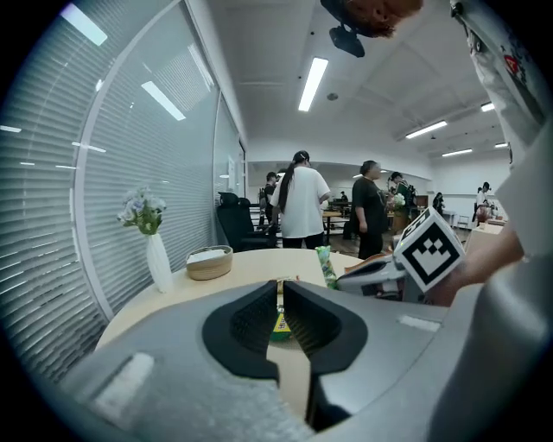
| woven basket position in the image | column 209, row 262 |
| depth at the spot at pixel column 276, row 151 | 3.16 m |
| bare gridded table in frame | no |
